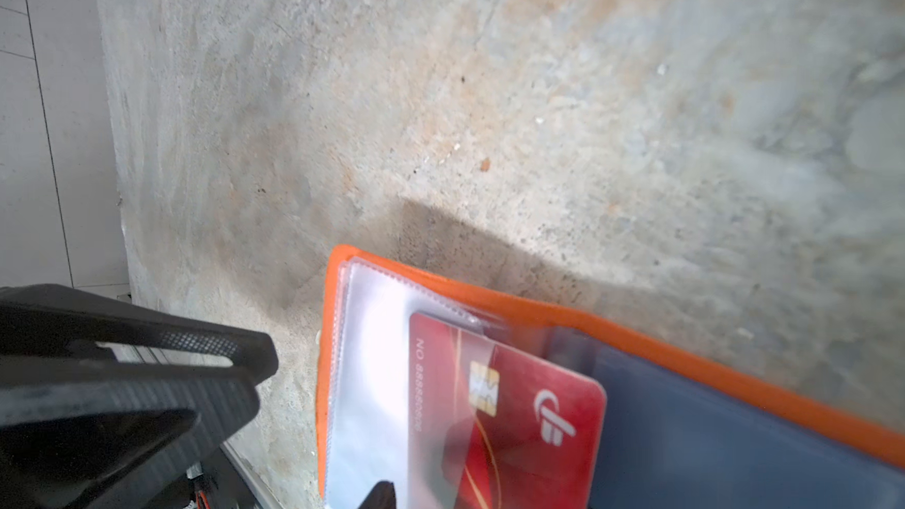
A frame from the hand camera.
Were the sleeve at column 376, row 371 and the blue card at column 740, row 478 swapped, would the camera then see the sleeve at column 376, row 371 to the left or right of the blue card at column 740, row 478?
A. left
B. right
B.
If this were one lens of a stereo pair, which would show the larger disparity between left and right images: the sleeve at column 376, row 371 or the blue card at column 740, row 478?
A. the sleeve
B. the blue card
B.
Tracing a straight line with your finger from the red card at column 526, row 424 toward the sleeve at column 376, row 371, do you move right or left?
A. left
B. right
A.
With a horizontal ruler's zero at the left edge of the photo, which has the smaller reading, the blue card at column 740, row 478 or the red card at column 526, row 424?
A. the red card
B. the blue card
A.
